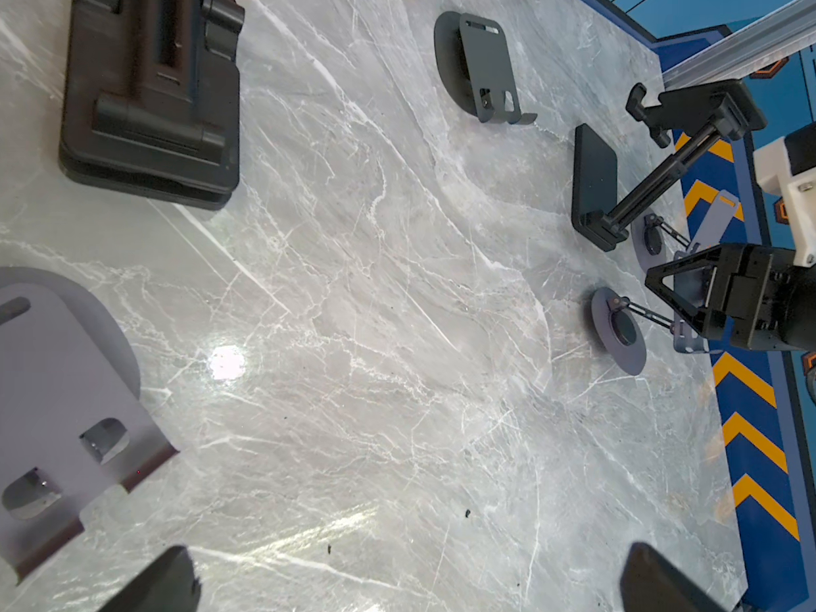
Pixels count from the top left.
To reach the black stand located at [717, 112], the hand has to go right.
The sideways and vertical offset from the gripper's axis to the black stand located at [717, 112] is 25.2cm right and 6.5cm up.
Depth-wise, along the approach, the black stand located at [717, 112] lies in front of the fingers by 33.3cm.
